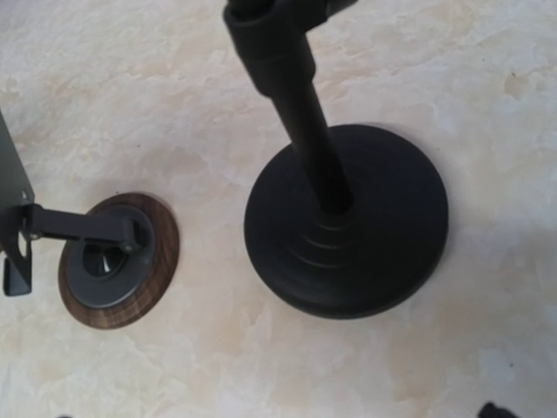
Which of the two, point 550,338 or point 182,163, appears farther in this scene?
point 182,163

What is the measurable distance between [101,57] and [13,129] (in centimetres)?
11.3

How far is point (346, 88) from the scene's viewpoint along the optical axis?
0.286 metres

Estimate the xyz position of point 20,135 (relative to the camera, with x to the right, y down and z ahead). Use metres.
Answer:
(-0.241, -0.071, 0.384)

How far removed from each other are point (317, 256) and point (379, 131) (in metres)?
0.082

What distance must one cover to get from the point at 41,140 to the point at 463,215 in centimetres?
34.8

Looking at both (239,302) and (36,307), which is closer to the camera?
(239,302)

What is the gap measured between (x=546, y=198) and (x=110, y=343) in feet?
0.868

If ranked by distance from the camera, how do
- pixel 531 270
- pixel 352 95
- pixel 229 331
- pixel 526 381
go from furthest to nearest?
pixel 352 95
pixel 229 331
pixel 531 270
pixel 526 381

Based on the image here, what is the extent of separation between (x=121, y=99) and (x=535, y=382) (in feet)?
1.146

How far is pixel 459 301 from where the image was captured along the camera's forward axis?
0.680ft

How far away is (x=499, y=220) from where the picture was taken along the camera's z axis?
0.218 metres

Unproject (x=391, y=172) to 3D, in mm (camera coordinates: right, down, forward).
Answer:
(62, -20, 230)

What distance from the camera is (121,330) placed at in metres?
0.259

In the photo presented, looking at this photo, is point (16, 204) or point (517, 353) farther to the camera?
point (16, 204)

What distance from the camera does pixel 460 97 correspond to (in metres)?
0.257

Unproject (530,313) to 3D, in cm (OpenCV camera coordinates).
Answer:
(12.4, 5.0, 19.4)

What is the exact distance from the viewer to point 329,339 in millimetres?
220

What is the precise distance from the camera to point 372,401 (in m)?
0.200

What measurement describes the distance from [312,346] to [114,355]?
0.122 m

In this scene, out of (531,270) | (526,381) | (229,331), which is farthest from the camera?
(229,331)

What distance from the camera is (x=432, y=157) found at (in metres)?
0.245

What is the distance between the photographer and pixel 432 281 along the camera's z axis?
216 mm
